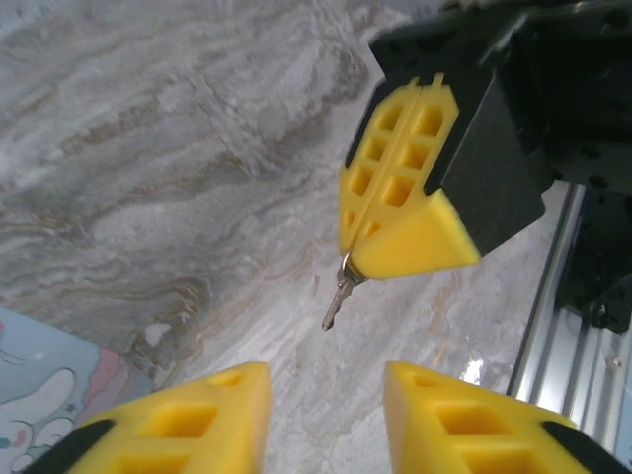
1. distance from camera to the tin at pixel (39,395)?
approximately 9.4 inches
2. Who is nearer to the camera, pixel (535,253) or pixel (20,309)?
pixel (20,309)
3. I want to know how far pixel (103,327) is from the camera.
approximately 13.1 inches
4. Say the depth of pixel (564,207).
approximately 17.9 inches
